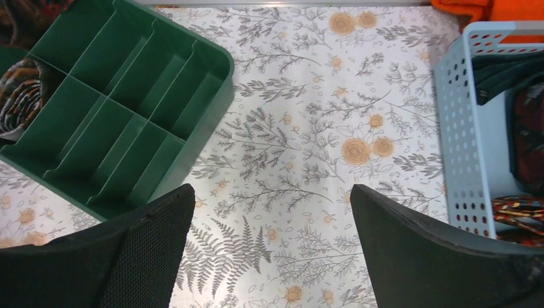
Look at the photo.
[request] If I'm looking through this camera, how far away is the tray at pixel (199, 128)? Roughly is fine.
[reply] 32 cm
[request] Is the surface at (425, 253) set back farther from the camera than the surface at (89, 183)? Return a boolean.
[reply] false
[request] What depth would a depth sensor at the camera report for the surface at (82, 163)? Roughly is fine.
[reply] 35 cm
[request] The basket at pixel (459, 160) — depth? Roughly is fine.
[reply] 35 cm
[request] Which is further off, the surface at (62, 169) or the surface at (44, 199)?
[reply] the surface at (44, 199)
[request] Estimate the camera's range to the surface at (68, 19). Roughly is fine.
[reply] 36 cm
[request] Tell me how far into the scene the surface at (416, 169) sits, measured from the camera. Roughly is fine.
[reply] 39 cm
